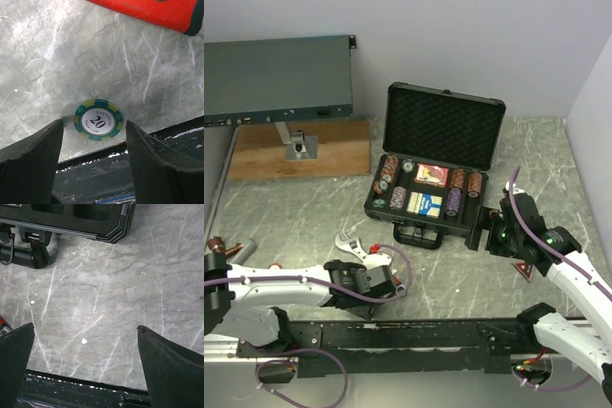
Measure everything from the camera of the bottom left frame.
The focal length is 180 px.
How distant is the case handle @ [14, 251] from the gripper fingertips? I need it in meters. approximately 0.183m
